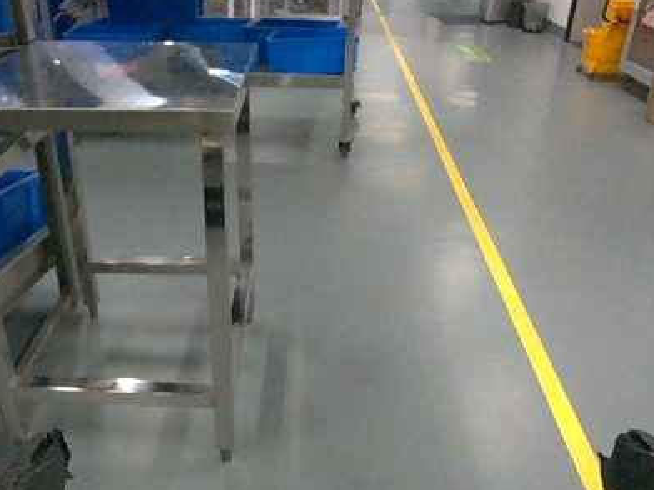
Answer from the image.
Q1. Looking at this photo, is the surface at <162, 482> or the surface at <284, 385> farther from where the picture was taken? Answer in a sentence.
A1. The surface at <284, 385> sits farther back.

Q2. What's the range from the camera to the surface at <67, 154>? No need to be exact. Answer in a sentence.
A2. The camera is 171 centimeters from the surface at <67, 154>.

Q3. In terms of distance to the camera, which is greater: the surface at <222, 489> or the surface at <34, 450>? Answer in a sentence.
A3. The surface at <222, 489> is further away.

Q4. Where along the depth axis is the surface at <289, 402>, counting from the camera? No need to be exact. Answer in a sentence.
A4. It's roughly 164 centimeters from the lens.

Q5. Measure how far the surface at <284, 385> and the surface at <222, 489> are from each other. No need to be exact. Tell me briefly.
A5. Somewhere around 38 centimeters.

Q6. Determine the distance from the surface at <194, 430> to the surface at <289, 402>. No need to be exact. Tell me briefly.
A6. About 25 centimeters apart.

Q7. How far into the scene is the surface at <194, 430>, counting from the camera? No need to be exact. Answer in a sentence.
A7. The surface at <194, 430> sits about 152 centimeters away.

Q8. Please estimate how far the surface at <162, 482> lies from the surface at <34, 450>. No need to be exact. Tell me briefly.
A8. Around 140 centimeters, point to point.

